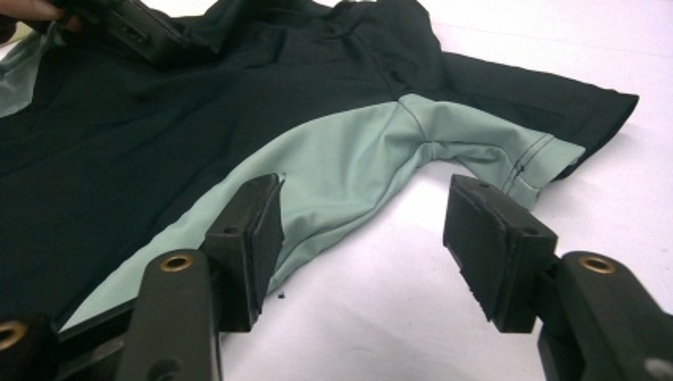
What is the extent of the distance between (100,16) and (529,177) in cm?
29.2

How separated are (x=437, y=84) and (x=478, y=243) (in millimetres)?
155

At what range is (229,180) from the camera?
15.3 cm

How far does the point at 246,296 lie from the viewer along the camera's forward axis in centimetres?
7.2

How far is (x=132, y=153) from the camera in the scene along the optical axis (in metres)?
0.196

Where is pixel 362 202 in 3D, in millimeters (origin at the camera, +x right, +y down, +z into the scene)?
(13, 6, 166)

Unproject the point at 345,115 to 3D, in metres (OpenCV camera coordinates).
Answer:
(0.005, -0.038, 0.177)

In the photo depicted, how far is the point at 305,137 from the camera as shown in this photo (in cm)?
16.7

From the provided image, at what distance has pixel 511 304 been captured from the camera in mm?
76

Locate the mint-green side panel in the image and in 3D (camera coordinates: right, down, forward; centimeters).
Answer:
(349, 170), at (0.7, -1.0, 17.1)

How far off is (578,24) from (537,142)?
216 millimetres

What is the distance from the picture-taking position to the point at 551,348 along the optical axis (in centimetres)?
6.7

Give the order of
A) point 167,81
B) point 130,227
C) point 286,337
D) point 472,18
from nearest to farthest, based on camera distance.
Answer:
point 286,337
point 130,227
point 167,81
point 472,18

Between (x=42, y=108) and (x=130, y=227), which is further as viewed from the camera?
(x=42, y=108)

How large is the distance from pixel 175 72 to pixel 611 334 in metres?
0.277

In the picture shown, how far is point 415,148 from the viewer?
0.176 metres

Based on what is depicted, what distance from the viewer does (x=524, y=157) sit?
147 millimetres

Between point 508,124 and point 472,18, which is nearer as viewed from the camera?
point 508,124
